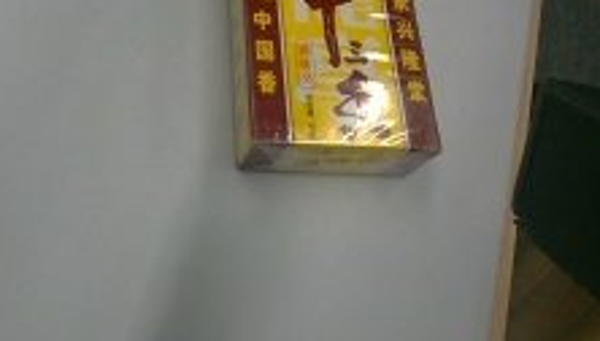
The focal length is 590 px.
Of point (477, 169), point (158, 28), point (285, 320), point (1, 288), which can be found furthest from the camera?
point (477, 169)

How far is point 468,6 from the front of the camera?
0.796 feet

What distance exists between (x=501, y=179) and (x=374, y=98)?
0.205 feet

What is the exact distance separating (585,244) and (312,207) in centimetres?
11.3

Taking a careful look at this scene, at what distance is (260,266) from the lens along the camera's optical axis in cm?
17.9

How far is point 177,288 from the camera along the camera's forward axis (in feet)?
0.55

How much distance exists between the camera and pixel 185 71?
19.3 cm

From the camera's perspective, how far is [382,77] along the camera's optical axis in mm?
187

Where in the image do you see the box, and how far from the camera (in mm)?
(328, 6), 190 mm

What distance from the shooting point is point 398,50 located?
19.2cm

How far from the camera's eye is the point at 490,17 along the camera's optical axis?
244 mm

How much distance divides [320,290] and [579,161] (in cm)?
11.0

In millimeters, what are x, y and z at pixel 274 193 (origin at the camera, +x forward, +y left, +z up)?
(189, 9, -7)

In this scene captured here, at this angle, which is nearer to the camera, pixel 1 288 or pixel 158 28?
pixel 1 288

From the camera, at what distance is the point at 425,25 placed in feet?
0.76

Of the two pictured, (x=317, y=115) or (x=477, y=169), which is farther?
(x=477, y=169)

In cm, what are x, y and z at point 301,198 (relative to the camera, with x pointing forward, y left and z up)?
(19.1, 0.0, -0.9)

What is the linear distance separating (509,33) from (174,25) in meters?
0.13
